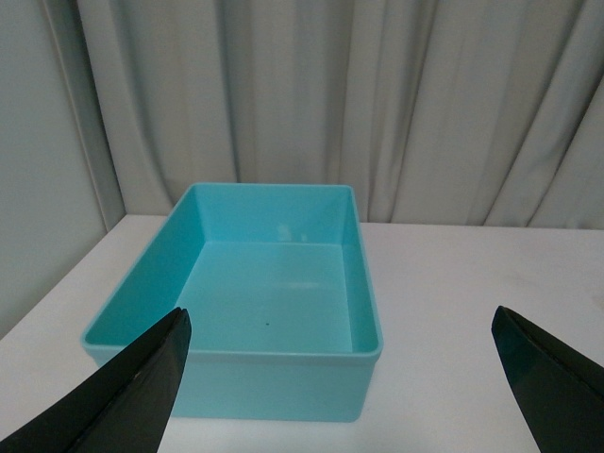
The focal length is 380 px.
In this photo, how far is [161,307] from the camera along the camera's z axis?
1.441ft

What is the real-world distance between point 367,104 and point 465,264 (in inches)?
11.13

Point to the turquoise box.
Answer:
(231, 363)

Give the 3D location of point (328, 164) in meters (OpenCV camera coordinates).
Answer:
(0.042, -0.105, 0.588)

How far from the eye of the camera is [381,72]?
1.660 feet

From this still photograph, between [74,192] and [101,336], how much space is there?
32.0 cm

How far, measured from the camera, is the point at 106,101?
0.545 meters

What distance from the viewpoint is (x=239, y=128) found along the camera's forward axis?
22.43 inches

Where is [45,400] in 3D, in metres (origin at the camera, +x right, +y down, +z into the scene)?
(-0.249, 0.164, 0.363)

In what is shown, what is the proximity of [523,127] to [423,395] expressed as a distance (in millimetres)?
416

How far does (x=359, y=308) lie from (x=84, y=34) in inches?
20.08

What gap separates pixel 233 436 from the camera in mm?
335

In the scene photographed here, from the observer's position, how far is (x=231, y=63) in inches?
20.65

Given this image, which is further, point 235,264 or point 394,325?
point 235,264

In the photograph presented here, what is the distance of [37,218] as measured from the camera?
480 mm

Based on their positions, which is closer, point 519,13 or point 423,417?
point 423,417

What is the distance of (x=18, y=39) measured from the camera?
43.6 cm

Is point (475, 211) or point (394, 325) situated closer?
point (394, 325)
